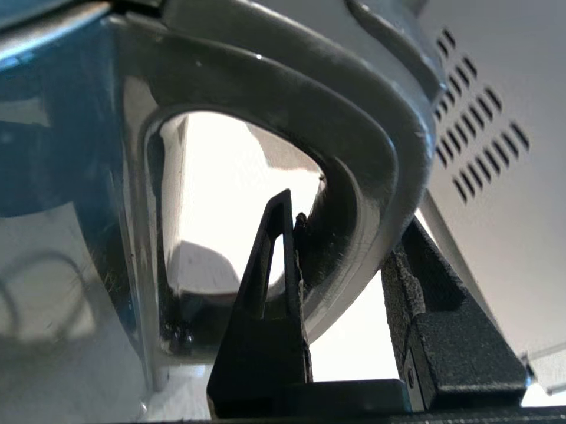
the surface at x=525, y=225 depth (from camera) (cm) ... 26.3
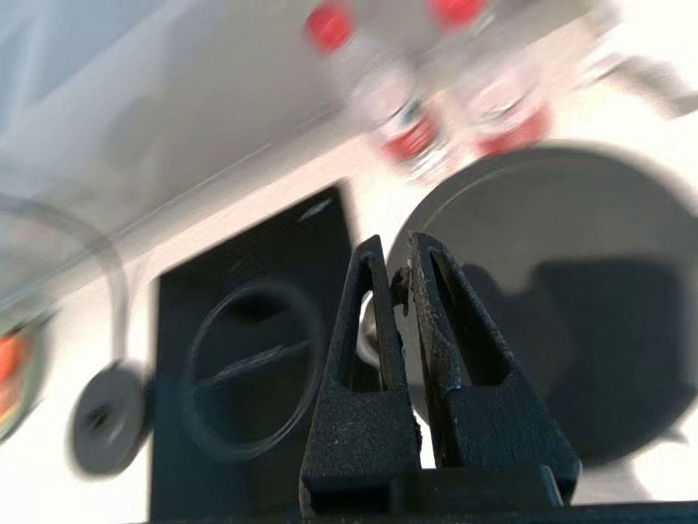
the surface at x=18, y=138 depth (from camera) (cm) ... 51.3
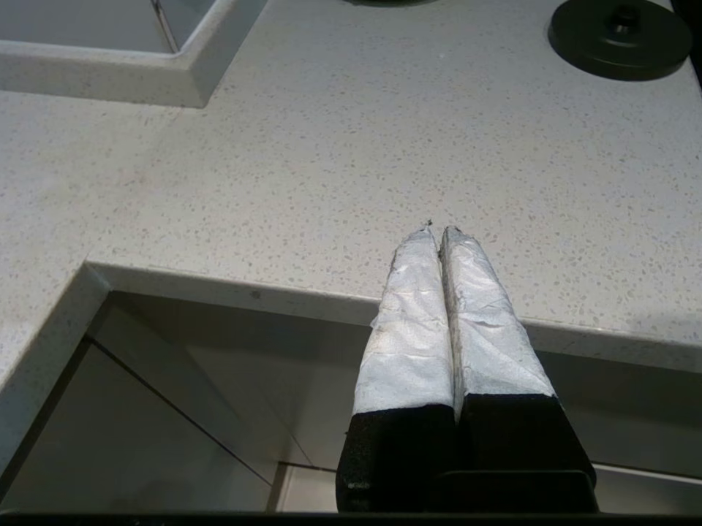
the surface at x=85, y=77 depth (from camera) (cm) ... 45.3
